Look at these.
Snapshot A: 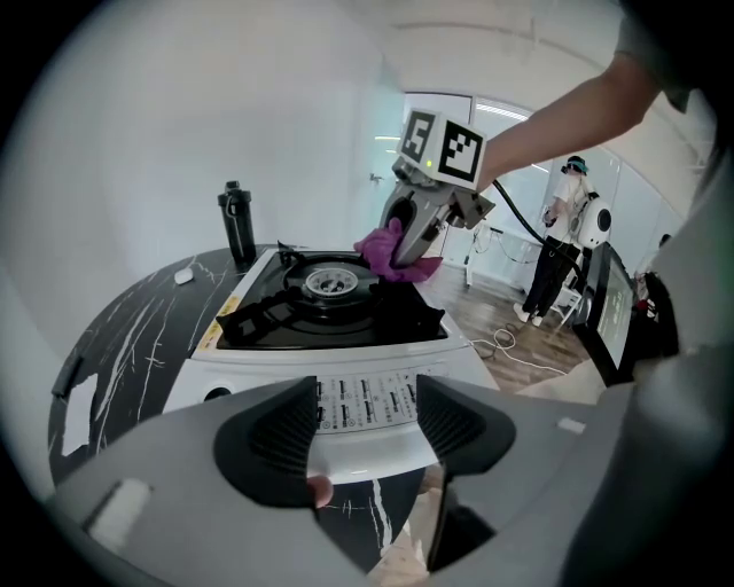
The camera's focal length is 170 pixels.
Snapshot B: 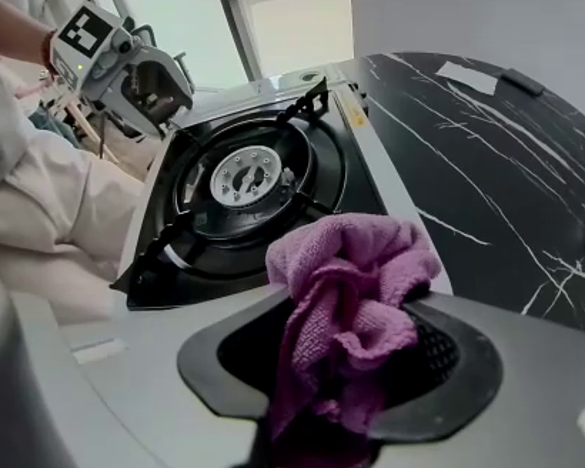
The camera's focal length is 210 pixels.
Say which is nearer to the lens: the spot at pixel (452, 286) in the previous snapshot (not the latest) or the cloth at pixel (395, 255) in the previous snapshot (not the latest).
the cloth at pixel (395, 255) in the previous snapshot (not the latest)
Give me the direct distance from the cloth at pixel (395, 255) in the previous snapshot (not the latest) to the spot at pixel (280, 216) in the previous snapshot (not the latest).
I get 43 inches.
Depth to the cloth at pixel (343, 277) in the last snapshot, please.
Looks like 3 inches.
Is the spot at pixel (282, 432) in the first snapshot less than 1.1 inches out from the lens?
no
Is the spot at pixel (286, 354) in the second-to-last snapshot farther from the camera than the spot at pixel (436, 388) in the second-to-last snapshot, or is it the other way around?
That's the spot at pixel (286, 354) in the second-to-last snapshot.
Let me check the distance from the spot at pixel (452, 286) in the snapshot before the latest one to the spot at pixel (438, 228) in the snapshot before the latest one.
About 83 inches, straight-line.
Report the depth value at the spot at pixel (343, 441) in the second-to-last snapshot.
It's roughly 3 inches from the lens.
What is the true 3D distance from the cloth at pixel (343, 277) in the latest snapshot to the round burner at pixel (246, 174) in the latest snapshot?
About 6 inches, straight-line.
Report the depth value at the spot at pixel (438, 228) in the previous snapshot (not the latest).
8 inches or so.
